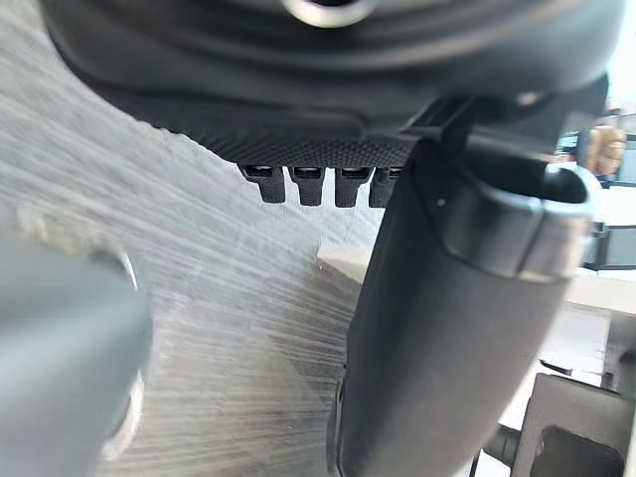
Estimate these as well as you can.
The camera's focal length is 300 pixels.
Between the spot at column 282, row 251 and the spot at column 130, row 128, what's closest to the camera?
the spot at column 130, row 128
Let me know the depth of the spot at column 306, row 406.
about 38.7 inches
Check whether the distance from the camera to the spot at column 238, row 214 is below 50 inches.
yes
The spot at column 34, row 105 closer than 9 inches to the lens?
no
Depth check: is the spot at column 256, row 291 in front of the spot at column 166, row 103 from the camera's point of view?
no
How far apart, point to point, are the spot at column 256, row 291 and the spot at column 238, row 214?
about 8.2 inches
